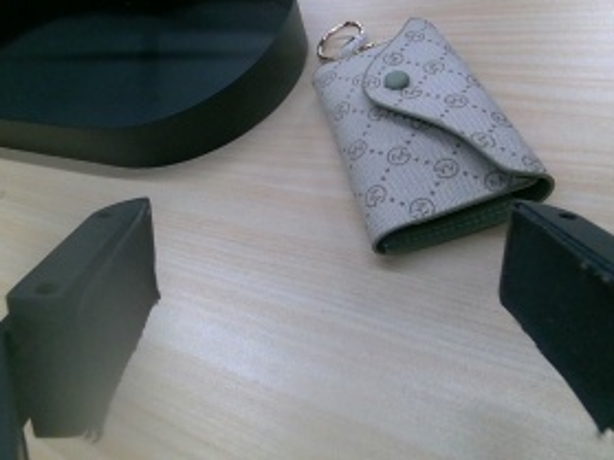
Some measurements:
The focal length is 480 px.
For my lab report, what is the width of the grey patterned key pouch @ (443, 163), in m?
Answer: The real-world width of the grey patterned key pouch @ (443, 163) is close to 0.060 m.
